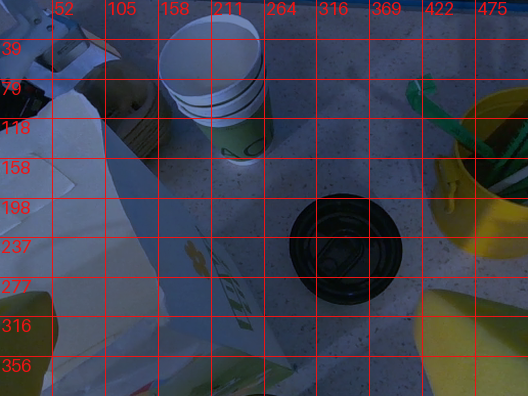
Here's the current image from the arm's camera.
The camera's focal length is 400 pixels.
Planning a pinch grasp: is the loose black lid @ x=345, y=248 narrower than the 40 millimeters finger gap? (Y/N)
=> N.
